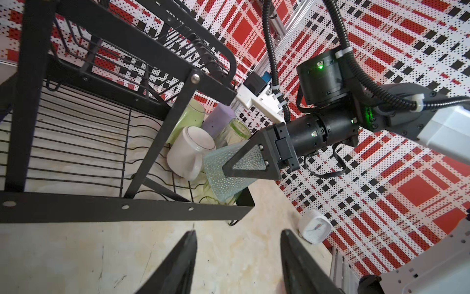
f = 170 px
(1) can u tell if the dish rack at (x=101, y=209) is left or right of gripper
Solution: left
(2) Range to the dish rack at (x=101, y=209)? I need it in meters. Digits only.
Solution: 0.211
